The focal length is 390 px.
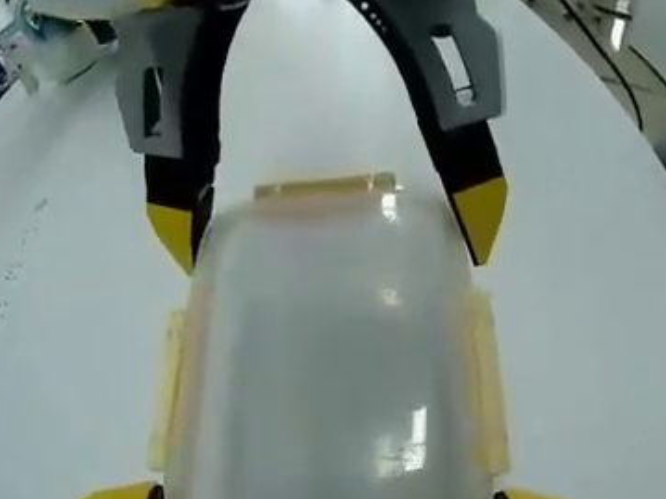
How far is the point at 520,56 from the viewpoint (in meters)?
0.358

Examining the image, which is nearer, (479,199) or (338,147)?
(479,199)

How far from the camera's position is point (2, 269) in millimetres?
294

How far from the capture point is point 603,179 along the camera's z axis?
245 millimetres

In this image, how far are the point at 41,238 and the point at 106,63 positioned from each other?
0.417 metres

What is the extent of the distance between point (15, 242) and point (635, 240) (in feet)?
1.795

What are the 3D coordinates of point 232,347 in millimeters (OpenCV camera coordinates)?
(-41, 39, 151)

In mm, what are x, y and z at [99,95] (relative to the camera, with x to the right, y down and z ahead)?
(-331, -236, 465)

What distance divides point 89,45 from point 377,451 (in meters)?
0.780

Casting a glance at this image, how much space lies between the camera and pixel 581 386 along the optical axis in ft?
0.545

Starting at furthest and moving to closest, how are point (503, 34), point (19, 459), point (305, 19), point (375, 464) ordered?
point (305, 19) > point (503, 34) > point (19, 459) > point (375, 464)

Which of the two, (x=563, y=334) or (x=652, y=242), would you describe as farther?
(x=652, y=242)

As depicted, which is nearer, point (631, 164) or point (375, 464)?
point (375, 464)

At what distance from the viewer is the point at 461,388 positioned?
0.129 meters

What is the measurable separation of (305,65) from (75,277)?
0.976ft

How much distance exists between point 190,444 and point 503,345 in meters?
0.158

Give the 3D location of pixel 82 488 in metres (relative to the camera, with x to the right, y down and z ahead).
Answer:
(-0.153, 0.136, 0.167)

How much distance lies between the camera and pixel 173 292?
0.237 metres

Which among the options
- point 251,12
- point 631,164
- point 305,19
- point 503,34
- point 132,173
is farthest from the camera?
point 251,12

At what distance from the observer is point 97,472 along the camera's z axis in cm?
17.3

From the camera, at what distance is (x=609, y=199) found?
0.233 m

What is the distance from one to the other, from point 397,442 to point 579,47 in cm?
274.0

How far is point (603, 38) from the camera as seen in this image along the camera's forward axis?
79.05 inches
